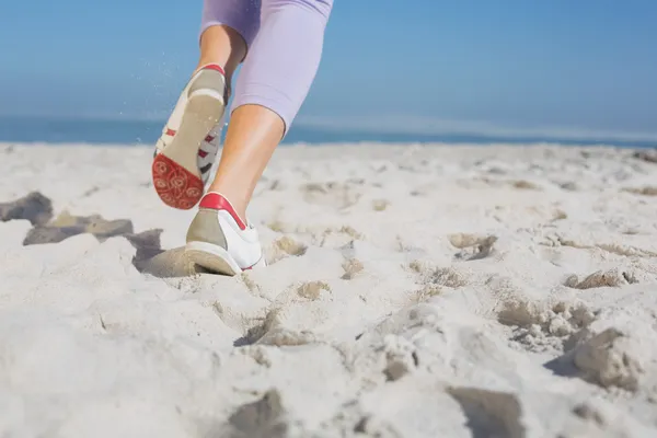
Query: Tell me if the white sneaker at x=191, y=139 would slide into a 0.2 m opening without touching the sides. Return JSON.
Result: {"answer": true}
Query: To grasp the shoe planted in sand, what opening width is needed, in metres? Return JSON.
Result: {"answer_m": 0.09}
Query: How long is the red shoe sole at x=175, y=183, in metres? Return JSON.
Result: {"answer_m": 0.10}
